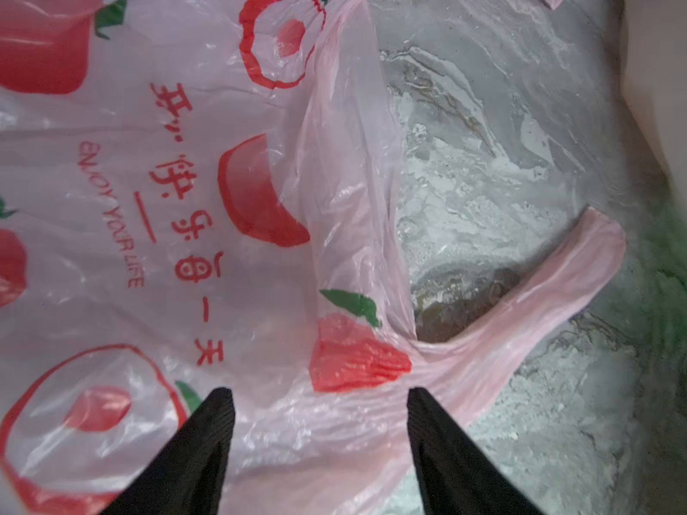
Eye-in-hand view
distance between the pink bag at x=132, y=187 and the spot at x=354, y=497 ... 16 cm.
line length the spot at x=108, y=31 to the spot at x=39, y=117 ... 4 cm.
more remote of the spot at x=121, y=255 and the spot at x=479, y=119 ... The spot at x=479, y=119.
